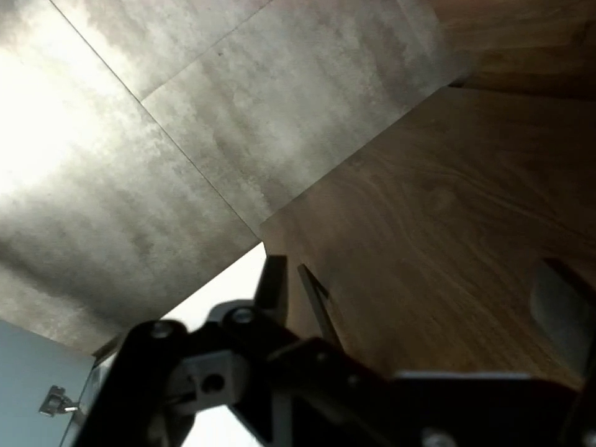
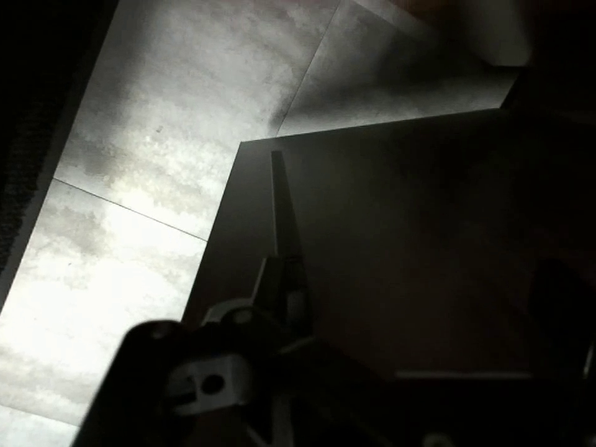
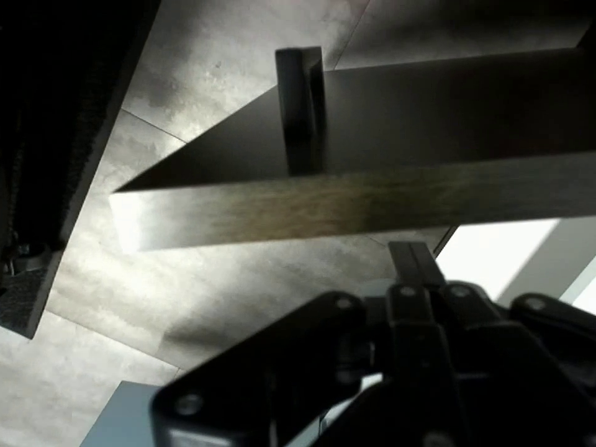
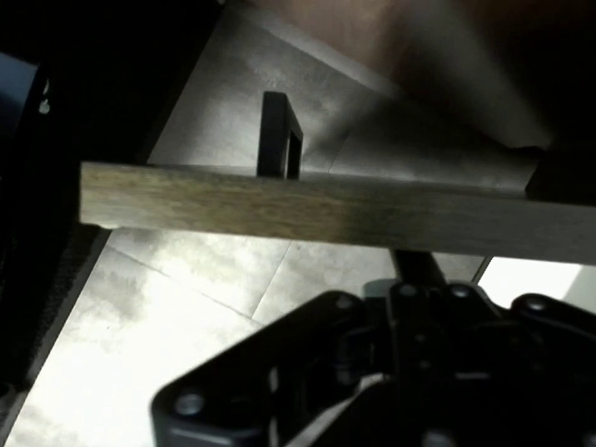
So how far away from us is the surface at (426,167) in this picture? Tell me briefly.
Roughly 0.817 m.
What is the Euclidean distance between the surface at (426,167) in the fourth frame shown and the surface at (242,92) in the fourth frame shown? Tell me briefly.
About 0.356 m.
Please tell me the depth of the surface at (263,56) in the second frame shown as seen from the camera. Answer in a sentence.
It's 0.743 m away.
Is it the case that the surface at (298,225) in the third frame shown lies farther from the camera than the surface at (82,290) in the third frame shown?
No.
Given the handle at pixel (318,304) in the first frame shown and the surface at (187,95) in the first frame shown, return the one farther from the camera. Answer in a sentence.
The surface at (187,95) in the first frame shown, it's more distant.
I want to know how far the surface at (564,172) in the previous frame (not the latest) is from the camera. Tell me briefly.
Looks like 0.124 m.
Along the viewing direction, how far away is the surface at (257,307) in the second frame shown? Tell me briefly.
Estimated at 0.123 m.
